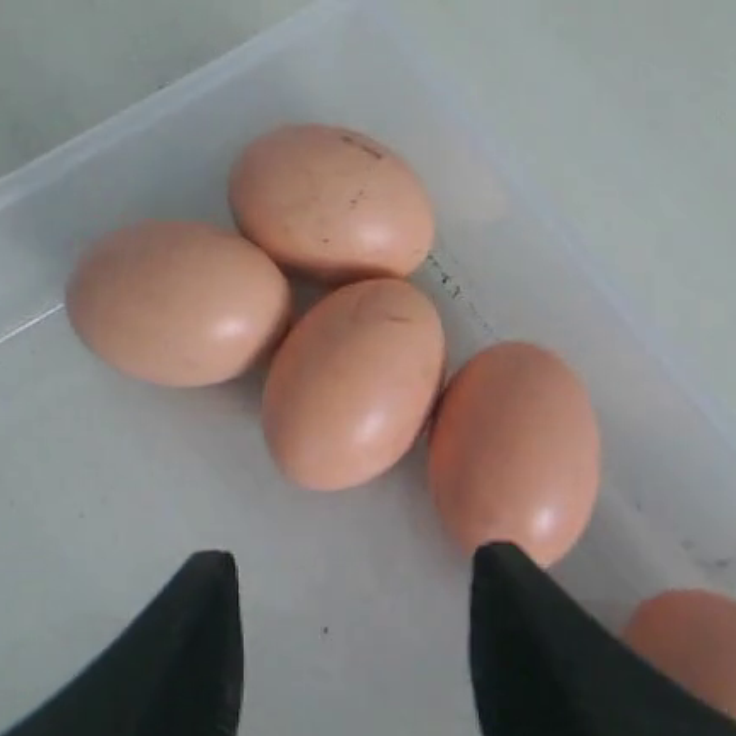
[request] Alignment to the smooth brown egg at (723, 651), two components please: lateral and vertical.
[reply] 8.4 centimetres right and 5.0 centimetres down
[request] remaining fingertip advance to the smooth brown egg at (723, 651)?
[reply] 5.4 centimetres
